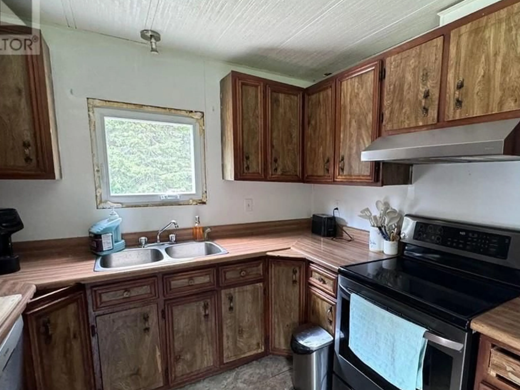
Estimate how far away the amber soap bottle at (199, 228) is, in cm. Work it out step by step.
Edges: (195, 215), (199, 241)
Physical span ≈ 21.5 cm
Span in the image = √((199 - 195)² + (241 - 215)²) = 26 px
Focal length ≈ 290 px
Distance = focal length · physical span / span in the image = 290 · 21.5 / 26 = 239.8 cm
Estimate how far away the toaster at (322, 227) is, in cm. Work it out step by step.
Edges: (311, 225), (336, 225)
Physical span ≈ 23.3 cm
Span in the image = 336 - 311 = 25 px
Distance = focal length · physical span / span in the image = 290 · 23.3 / 25 = 270.3 cm
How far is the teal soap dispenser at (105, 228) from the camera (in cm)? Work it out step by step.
Edges: (107, 201), (107, 254)
Physical span ≈ 35.5 cm
Span in the image = 254 - 201 = 53 px
Distance = focal length · physical span / span in the image = 290 · 35.5 / 53 = 194.2 cm
